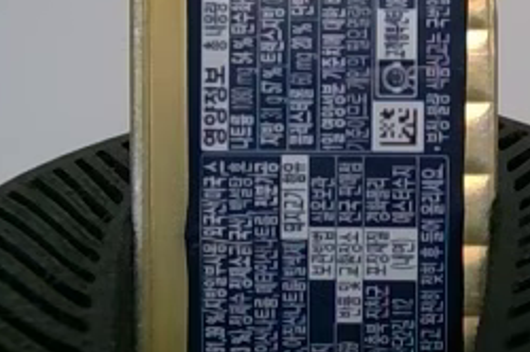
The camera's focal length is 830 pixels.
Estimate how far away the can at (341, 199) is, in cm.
10.4
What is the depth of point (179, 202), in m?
0.103
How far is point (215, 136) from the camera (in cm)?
10.2
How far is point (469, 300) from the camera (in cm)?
10.4
